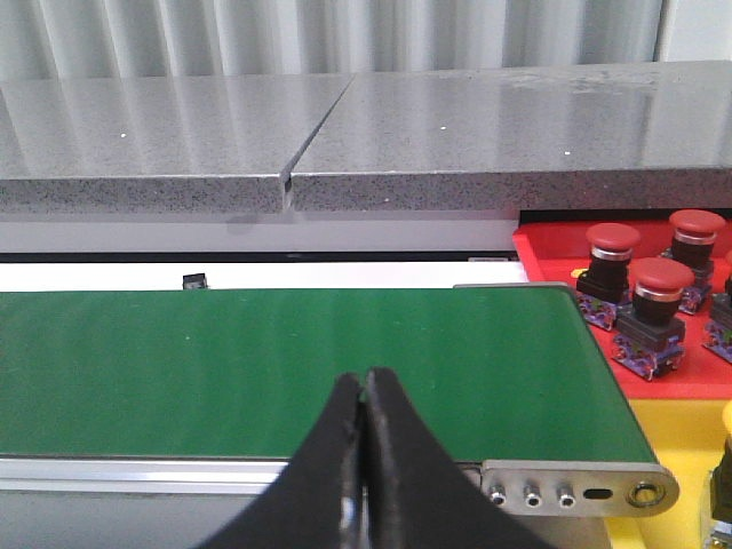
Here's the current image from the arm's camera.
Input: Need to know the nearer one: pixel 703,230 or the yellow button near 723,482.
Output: yellow button near 723,482
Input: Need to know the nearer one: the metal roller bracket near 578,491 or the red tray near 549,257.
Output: metal roller bracket
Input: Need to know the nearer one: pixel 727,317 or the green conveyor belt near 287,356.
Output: green conveyor belt near 287,356
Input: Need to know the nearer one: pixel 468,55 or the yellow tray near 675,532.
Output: yellow tray near 675,532
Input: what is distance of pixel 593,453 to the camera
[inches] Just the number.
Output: 9.7
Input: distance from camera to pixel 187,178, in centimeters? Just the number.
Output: 52.8
